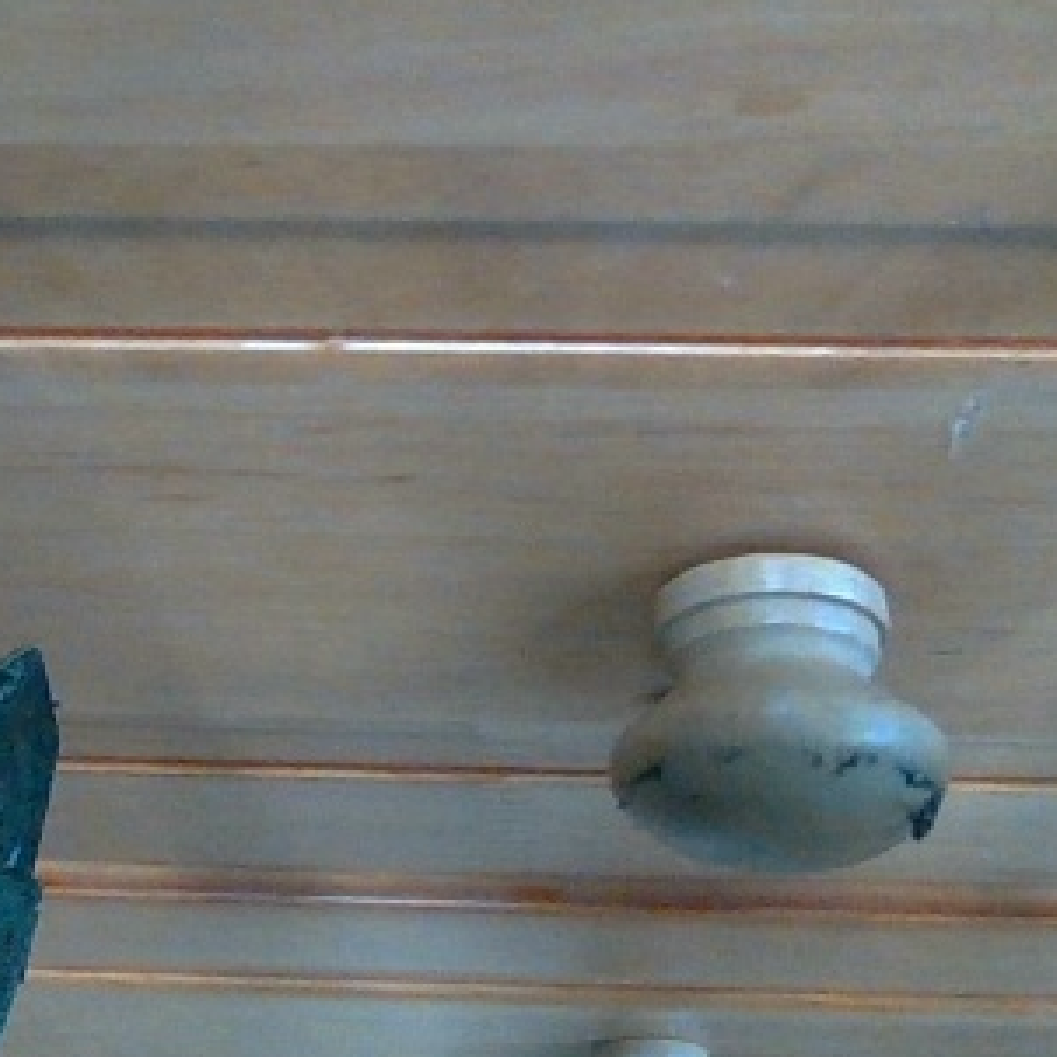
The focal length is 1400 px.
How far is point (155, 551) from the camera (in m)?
0.104
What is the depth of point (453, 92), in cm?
7.0
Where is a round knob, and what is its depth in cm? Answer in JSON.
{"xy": [778, 764], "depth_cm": 9.1}
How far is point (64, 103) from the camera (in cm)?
7.1
